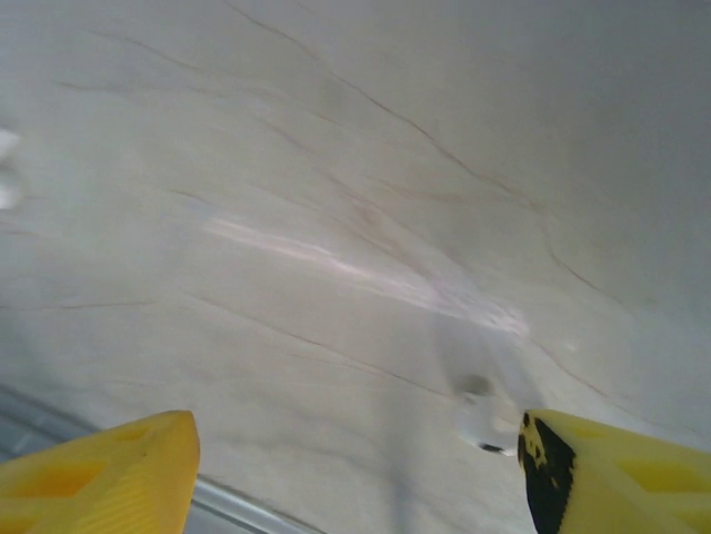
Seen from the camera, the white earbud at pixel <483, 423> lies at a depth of 15 centimeters.
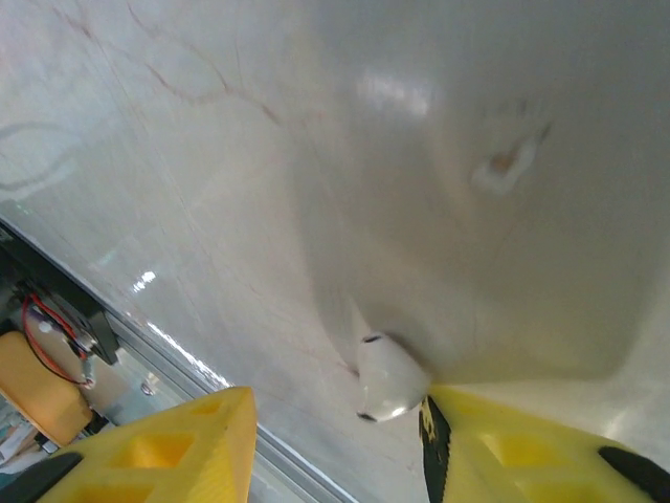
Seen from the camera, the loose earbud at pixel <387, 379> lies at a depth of 9 centimeters.
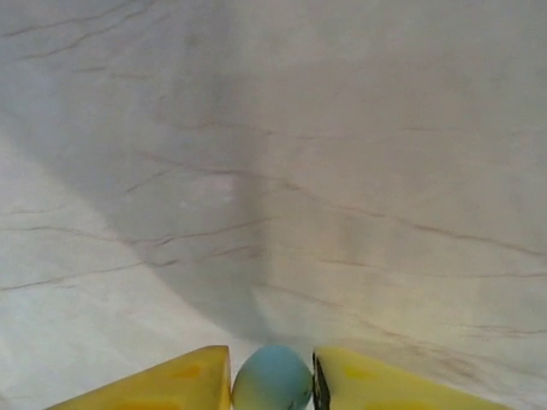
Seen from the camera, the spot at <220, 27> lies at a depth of 7 centimeters.
